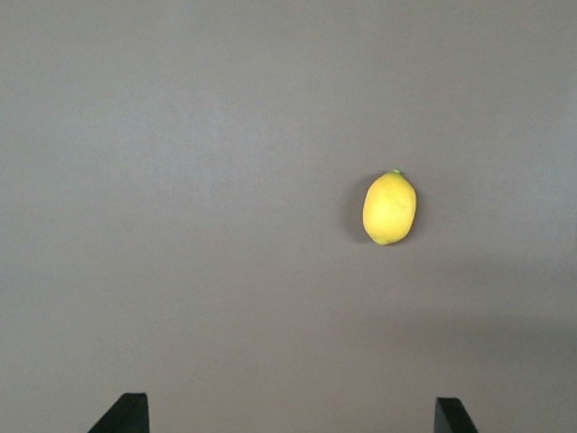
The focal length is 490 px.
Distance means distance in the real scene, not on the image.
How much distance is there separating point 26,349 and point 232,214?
342mm

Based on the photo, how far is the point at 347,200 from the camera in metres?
0.625

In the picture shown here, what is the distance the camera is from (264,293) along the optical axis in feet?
2.099

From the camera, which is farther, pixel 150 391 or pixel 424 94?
pixel 150 391

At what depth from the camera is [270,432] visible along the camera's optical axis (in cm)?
64.3

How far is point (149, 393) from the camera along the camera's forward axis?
0.661m

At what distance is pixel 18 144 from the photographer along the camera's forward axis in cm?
67.2

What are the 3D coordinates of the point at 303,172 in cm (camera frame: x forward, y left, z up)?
(63.0, -2.0, 5.7)

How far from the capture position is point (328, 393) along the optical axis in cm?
63.3

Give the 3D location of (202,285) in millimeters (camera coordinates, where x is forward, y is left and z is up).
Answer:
(649, 114, -93)

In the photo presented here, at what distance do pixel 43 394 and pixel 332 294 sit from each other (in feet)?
1.388

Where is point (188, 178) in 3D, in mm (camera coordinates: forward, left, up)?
(647, 130, 49)

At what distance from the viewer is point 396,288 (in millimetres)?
620

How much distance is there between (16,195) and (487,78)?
63.5 cm

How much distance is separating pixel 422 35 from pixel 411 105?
8.8cm

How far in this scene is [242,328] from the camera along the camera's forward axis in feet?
2.114

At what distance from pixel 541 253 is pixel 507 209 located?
72 mm

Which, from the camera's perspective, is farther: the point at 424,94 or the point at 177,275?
the point at 177,275

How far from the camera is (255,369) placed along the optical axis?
0.643 metres

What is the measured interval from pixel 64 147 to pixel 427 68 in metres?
0.484

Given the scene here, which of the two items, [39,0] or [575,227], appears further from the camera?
[39,0]
